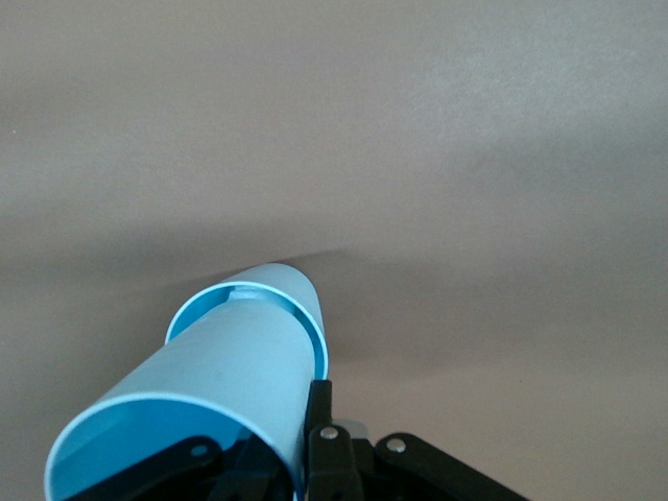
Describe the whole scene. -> A black gripper reaches in from the bottom of the view and grasps the rim of a light blue cup. The cup's far end sits inside another light blue cup. Behind them is a plain, greyish-beige surface with soft shadows.
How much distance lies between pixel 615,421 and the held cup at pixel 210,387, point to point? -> approximately 29.3 cm
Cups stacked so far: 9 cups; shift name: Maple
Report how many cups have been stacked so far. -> 9 cups
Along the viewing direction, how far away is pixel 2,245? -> approximately 25.9 cm
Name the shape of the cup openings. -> Round
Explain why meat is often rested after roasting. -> Resting helps the meat hold on to its juices when it is cut.
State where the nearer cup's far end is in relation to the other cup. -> It is inside the other cup.
